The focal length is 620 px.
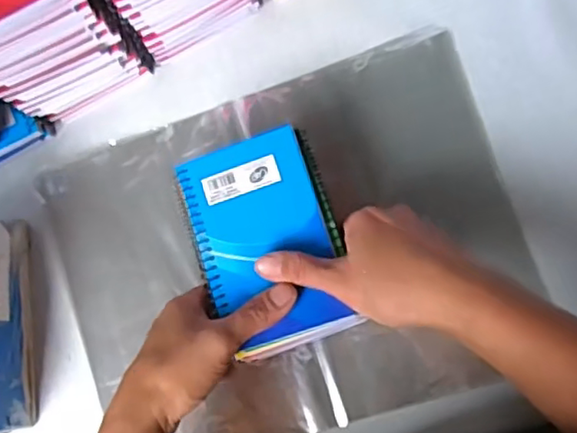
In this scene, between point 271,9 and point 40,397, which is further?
point 271,9

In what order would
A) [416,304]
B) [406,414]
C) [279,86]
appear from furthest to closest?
1. [279,86]
2. [406,414]
3. [416,304]

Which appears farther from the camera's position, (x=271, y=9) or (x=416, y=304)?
(x=271, y=9)

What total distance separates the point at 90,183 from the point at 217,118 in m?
0.112

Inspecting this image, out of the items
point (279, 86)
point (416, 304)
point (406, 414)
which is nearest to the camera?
point (416, 304)

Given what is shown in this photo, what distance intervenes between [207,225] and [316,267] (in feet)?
0.258

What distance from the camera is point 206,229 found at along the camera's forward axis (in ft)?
1.314

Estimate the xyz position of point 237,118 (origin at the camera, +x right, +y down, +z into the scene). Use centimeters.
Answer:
(-4.3, -7.5, 48.4)

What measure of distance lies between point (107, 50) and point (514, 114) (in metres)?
0.294

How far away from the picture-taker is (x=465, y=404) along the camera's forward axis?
1.402 feet

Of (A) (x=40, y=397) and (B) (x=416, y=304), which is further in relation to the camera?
(A) (x=40, y=397)

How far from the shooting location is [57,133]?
483 mm

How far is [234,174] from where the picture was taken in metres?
0.409

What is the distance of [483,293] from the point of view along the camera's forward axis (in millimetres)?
333

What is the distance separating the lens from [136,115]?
1.590ft

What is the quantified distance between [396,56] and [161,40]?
0.175m

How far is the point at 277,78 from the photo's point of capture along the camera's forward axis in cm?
48.8

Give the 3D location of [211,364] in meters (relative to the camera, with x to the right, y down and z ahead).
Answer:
(-0.046, 0.086, 0.348)

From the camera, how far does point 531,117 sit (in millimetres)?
474

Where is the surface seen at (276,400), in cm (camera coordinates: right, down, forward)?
(-1.1, 13.4, 43.9)

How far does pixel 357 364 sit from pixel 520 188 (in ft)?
0.560

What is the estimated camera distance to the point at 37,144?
47.7 cm

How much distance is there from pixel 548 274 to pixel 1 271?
1.279 feet
